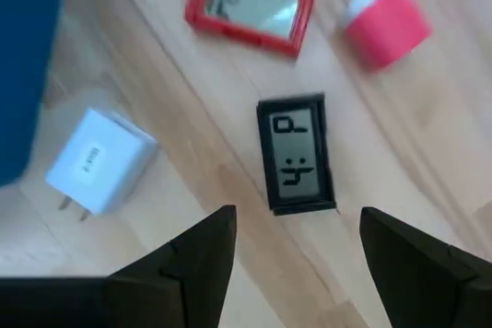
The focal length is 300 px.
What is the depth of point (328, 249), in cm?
17.8
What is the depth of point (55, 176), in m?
0.150
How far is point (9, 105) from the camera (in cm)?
15.1
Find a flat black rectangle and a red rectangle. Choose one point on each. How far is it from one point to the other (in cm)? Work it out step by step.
Flat black rectangle: at (297, 153), depth ≈ 15.6 cm
Red rectangle: at (251, 18), depth ≈ 16.2 cm
Offset across the image ≈ 7.7 cm
Depth offset = 16.2 - 15.6 = 0.6 cm
Total distance = sqrt(offset across the image^2 + depth offset^2) = sqrt(7.7^2 + 0.6^2) = 7.7 cm
